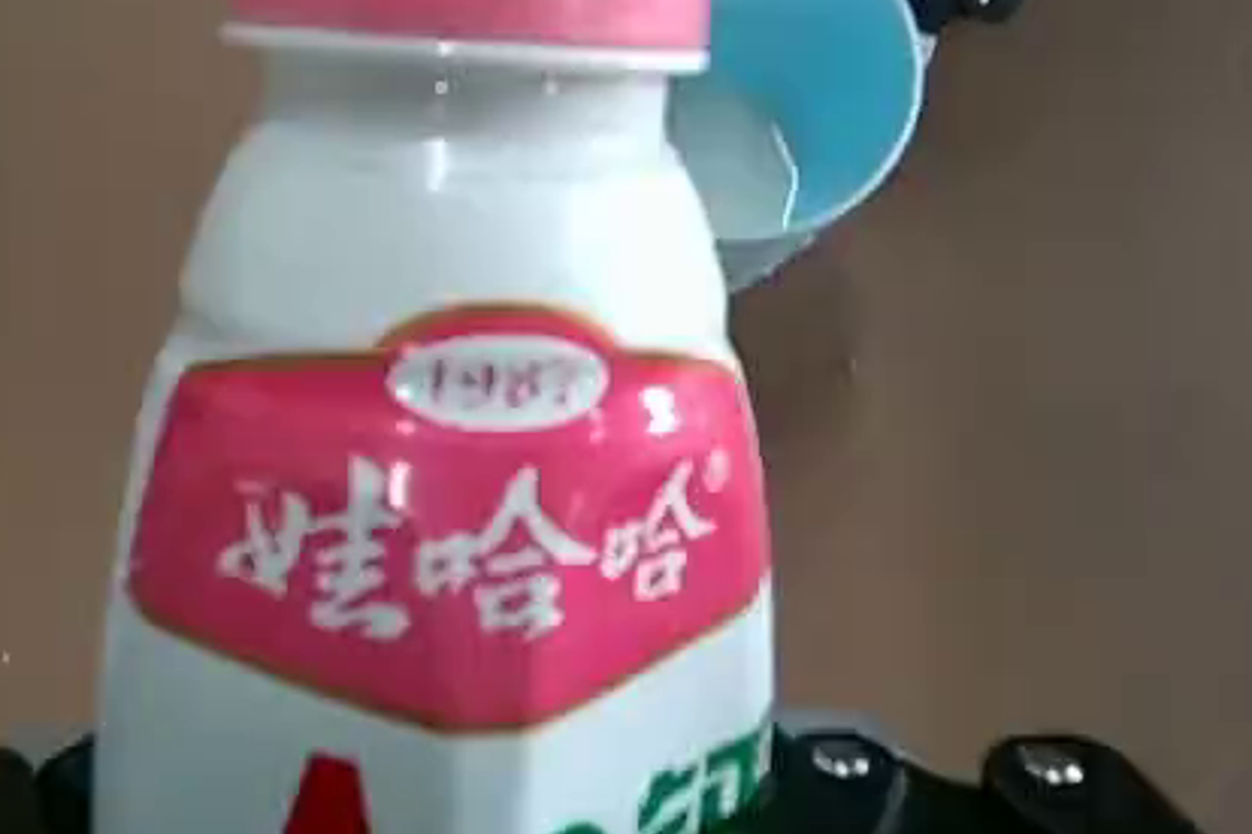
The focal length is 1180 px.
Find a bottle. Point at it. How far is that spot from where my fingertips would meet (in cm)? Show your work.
Where the fingertips would meet: pixel (484, 635), depth ≈ 15.6 cm
Bottle: pixel (452, 515), depth ≈ 7.5 cm
Ahead = object depth - fingertip depth = 7.5 - 15.6 = -8.1 cm
Right of the fingertips ≈ 0.2 cm
Down from the fingertips ≈ -3.4 cm
Distance = sqrt(ahead^2 + right^2 + down^2) = sqrt((-8.1)^2 + 0.2^2 + (-3.4)^2) = 8.8 cm
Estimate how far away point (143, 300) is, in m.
0.30
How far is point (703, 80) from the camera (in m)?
0.29
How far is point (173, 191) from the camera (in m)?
0.30
